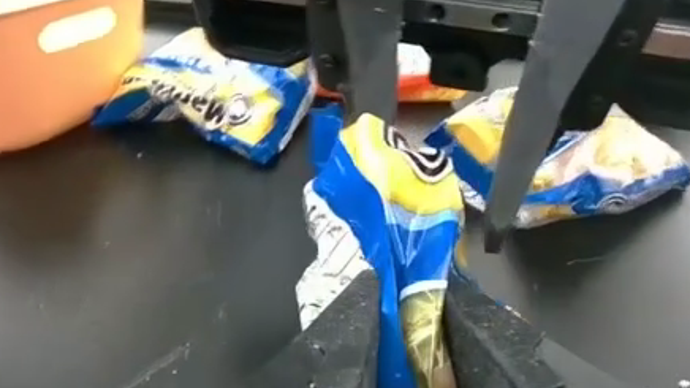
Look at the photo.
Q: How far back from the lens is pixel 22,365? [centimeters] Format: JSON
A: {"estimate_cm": 18.0}
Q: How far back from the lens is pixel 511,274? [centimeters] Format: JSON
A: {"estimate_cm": 23.3}
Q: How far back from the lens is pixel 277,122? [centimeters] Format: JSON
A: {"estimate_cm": 29.9}
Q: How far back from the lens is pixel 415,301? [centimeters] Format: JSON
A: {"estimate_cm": 9.6}
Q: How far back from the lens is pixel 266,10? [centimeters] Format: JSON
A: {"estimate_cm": 17.4}
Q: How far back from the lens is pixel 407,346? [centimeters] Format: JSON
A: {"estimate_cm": 9.0}
